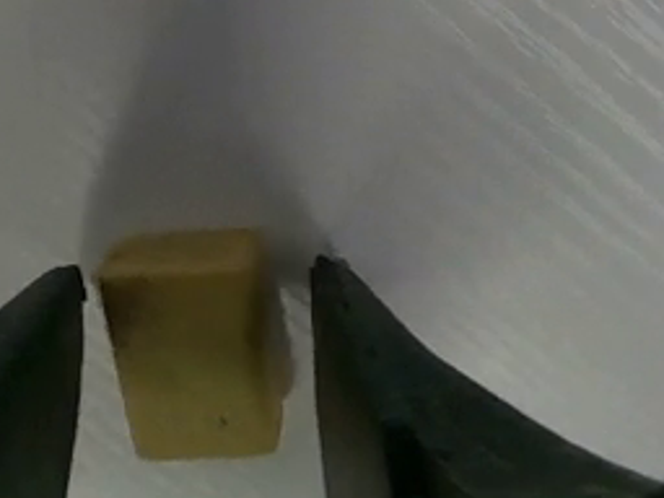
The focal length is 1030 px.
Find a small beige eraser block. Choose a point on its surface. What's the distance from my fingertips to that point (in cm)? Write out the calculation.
Where the fingertips would meet: at (197, 282), depth ≈ 14.9 cm
Small beige eraser block: at (185, 296), depth ≈ 14.1 cm
Ahead = object depth − fingertip depth = 14.1 − 14.9 = -0.8 cm
Right of the fingertips ≈ -0.1 cm
Down from the fingertips ≈ 0.1 cm
Total distance = √(ahead² + right² + down²) = √((-0.8)² + (-0.1)² + 0.1²) = 0.8 cm
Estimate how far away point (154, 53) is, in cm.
14.3
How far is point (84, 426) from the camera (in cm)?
17.1
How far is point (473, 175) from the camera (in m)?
0.14
